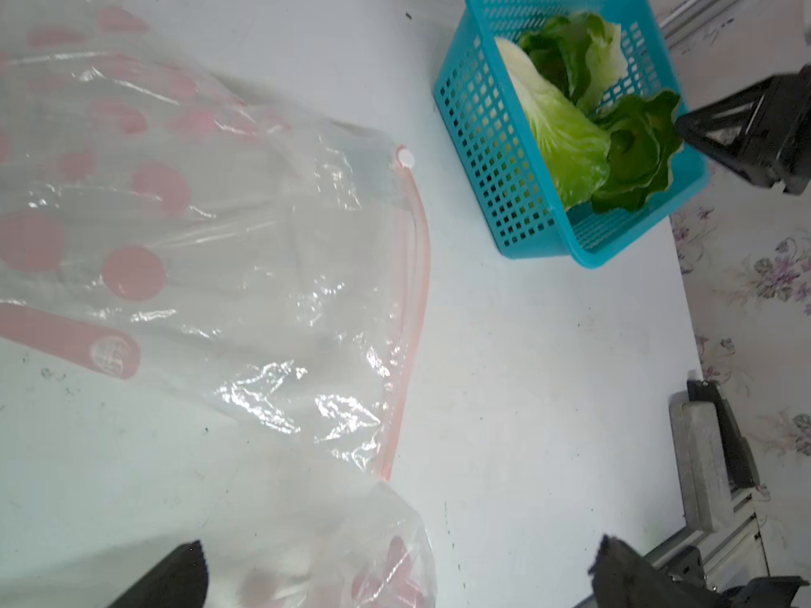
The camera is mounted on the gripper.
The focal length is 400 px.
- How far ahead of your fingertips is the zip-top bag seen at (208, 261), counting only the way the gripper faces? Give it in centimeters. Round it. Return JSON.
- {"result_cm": 22}
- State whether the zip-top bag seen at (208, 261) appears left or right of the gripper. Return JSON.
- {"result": "left"}
